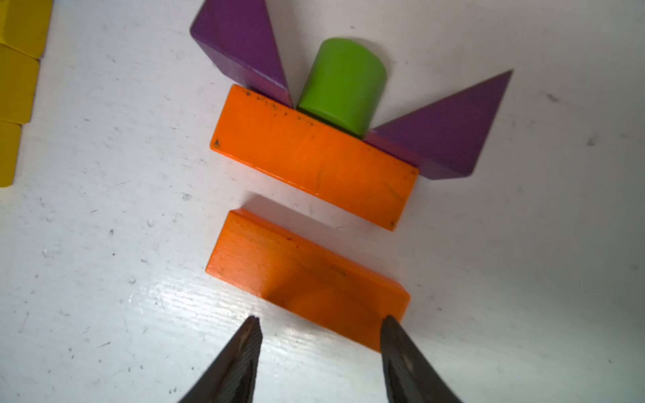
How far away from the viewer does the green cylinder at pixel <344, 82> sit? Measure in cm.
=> Around 9.6 cm.
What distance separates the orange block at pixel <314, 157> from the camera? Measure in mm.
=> 98 mm or so.
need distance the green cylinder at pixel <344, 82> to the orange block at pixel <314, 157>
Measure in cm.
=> Just about 3.2 cm.
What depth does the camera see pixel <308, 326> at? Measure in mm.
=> It's 117 mm away.
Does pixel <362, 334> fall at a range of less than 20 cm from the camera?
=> yep
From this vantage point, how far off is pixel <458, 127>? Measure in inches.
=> 3.4 in from the camera.
